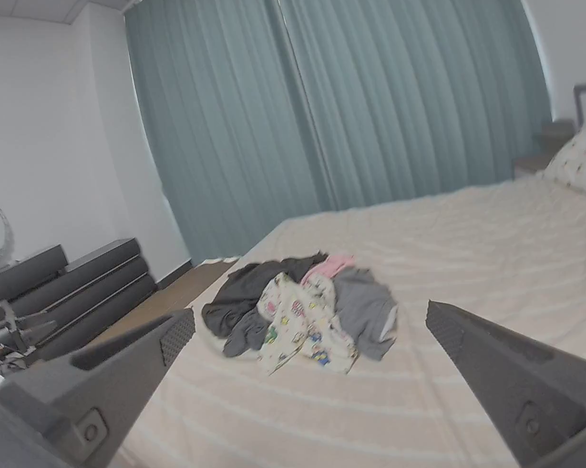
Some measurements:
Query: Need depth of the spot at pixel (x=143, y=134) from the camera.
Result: It's 2.11 m away.
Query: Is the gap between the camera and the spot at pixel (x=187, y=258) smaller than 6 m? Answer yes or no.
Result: Yes.
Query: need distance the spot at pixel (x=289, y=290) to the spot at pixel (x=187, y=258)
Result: Just about 2.18 m.
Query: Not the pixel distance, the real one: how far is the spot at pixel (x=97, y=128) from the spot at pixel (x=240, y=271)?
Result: Just about 2.08 m.
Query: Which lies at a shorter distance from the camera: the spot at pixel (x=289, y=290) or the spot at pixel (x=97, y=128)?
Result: The closer one is the spot at pixel (x=289, y=290).
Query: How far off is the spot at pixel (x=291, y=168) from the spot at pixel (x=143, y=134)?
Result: Straight line: 1.59 m.
